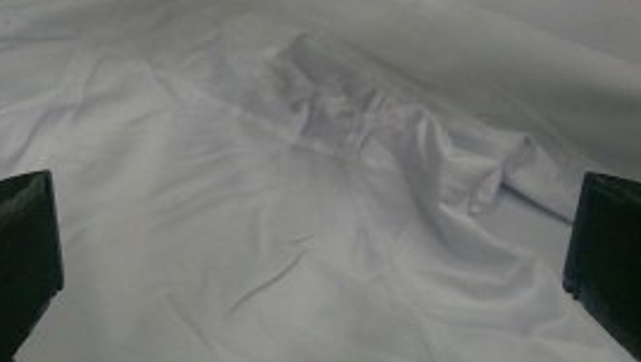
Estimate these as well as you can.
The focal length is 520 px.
For my depth test, please say which of the spot at pixel (625,217) and the creased white fabric at pixel (237,167) is the farther object. Answer in a sentence. The creased white fabric at pixel (237,167) is the more distant one.
How far apart, point to point, are the spot at pixel (625,217) and the creased white fabric at pixel (237,167)? Tell me briefly. Roughly 16.4 cm in a straight line.
Would you say the spot at pixel (70,77) sits under 60 cm away from the camera? (yes/no) Yes
Find the distance between the spot at pixel (346,351) and the camera. Tell me briefly. Approximately 17.4 cm.
camera to the spot at pixel (315,208) distance pls
Tell me briefly. Estimated at 21.6 cm.
What distance separates the spot at pixel (277,344) from the camera? Answer in a sentence. It's about 17.0 cm away.
Can you measure the spot at pixel (315,208) to the spot at pixel (70,77)? Tell me briefly. approx 13.6 cm
Depth to the spot at pixel (299,77), please. Tell me briefly. About 27.0 cm.
